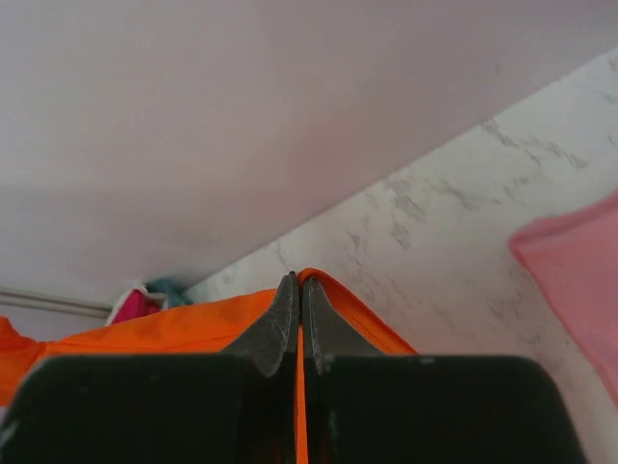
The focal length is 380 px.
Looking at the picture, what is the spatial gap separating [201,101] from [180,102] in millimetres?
25

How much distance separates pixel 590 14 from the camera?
41.5cm

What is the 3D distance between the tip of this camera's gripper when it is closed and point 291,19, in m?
0.33

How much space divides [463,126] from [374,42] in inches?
8.42

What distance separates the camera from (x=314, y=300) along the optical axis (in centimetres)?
11.4

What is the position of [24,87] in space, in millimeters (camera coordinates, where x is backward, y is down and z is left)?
(-406, -158, 307)

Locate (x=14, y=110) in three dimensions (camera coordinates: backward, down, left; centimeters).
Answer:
(-42.9, -14.1, 33.6)

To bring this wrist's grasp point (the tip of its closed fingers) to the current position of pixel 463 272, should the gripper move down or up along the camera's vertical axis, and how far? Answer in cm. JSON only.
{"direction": "down", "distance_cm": 3.1}

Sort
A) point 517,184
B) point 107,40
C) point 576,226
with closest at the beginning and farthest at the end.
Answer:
point 107,40 → point 576,226 → point 517,184

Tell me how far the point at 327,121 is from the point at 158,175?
26.1 centimetres

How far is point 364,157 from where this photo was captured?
0.58m

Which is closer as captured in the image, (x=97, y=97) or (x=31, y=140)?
(x=97, y=97)

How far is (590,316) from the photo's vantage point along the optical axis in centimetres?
37.9

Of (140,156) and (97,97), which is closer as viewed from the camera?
(97,97)

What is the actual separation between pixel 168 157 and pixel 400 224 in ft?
1.16

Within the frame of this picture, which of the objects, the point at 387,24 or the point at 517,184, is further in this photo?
the point at 517,184

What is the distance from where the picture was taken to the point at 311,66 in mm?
428

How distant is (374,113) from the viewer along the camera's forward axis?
504mm

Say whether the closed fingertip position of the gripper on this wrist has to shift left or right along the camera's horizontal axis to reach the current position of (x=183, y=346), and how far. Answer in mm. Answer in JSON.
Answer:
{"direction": "left", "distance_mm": 78}

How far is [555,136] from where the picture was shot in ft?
1.54

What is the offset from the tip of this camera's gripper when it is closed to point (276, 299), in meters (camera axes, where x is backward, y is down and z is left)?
(0.032, 0.000, 0.008)

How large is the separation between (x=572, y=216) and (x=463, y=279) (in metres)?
0.14

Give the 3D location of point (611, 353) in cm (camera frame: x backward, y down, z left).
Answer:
(-35.9, 11.6, -29.3)

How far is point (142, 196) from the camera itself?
59.6 cm

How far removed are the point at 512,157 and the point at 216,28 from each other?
1.308ft

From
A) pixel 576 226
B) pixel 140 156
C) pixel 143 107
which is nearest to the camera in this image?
pixel 576 226

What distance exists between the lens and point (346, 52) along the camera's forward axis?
1.374 feet
